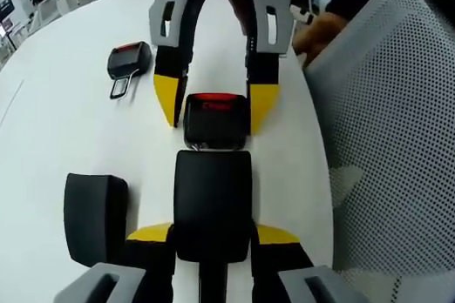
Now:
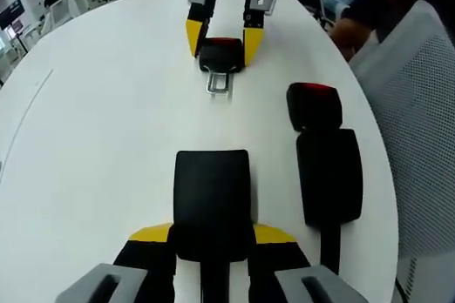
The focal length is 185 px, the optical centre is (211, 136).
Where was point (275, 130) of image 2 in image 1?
[168, 143]
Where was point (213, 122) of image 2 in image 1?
[114, 135]
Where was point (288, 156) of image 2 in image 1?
hidden
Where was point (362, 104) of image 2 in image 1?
[302, 109]
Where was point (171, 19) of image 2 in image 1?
[118, 25]
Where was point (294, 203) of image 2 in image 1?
hidden
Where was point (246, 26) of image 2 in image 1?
moved
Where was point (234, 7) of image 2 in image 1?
hidden
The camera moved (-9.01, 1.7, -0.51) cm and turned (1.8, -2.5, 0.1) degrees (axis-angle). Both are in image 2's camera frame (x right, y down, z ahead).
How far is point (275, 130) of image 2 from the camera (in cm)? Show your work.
Match in image 1: (168, 143)
Lens distortion: small
With the camera's turn undone = (168, 143) rotated by (-1.8, 2.5, -0.1) degrees = (176, 149)
Shift in x = 176 − 275 = -99 px
Pixels from centre = 176 − 211 = -35 px
Depth = (focal length × move right − pixels from centre × move ahead) / shift = (185 × (-9.01) − (-35) × (-0.51)) / (-99) = (-1666.85 − 17.85) / (-99) = -1684.7 / (-99) = 17.0 cm
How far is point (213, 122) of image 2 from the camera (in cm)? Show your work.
Match in image 1: (114, 135)
Lens distortion: too large to triangulate
Estimated depth ≈ 17.3 cm
